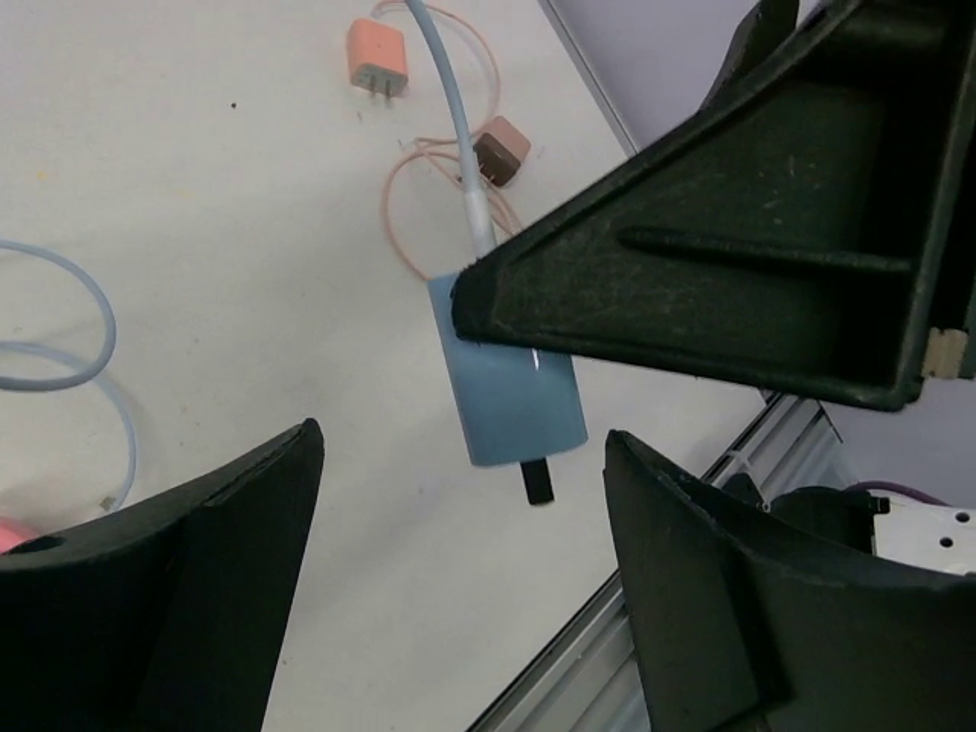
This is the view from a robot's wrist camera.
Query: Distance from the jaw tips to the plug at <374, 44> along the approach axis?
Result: 39.4 centimetres.
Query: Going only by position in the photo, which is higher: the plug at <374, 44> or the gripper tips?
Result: The plug at <374, 44>.
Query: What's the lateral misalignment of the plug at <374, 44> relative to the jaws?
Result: Left: 8.4 centimetres.
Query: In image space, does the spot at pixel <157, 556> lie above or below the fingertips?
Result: Below.
